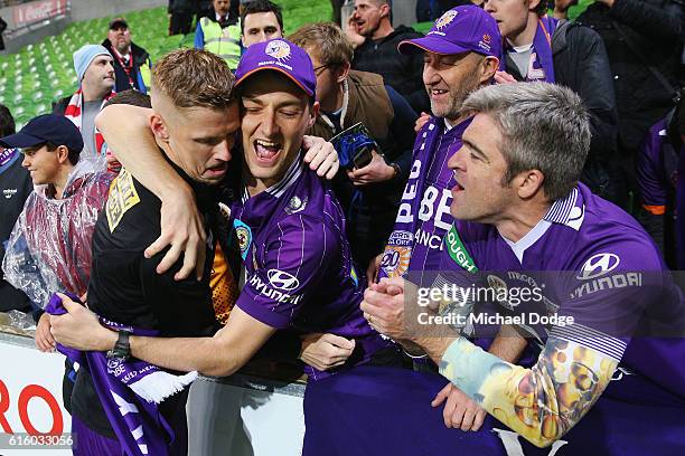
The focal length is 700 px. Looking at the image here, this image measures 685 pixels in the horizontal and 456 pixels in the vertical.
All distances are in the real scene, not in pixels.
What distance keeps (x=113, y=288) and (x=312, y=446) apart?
82 centimetres

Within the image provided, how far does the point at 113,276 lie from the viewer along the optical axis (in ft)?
7.09

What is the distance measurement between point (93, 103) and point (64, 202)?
270 cm

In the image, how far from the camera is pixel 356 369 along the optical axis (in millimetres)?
2299

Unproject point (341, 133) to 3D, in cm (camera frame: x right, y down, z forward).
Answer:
(0, -37, 273)

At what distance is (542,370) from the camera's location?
172 centimetres

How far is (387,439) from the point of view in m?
2.16

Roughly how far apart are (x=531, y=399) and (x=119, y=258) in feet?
4.14

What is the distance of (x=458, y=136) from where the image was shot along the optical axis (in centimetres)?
244

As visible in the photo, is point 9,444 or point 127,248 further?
point 9,444

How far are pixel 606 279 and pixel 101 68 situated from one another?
4.62m

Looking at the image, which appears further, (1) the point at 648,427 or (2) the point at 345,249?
(2) the point at 345,249

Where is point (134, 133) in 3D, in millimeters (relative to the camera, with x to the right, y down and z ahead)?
(-725, -330, 2430)

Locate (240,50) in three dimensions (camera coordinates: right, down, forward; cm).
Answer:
(-89, -154, 605)

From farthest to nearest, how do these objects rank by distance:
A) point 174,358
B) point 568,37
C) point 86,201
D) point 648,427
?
point 568,37 > point 86,201 > point 174,358 > point 648,427

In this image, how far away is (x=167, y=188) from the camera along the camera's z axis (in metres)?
2.17

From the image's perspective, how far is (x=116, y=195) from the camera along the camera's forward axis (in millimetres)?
2273

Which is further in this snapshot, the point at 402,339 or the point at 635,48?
the point at 635,48

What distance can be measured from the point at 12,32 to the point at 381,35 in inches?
684

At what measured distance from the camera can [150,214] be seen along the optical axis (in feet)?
7.09

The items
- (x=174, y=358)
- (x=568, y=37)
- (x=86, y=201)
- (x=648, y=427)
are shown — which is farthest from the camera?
(x=568, y=37)

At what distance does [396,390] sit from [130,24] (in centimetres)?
1648

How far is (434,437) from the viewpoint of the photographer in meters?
2.08
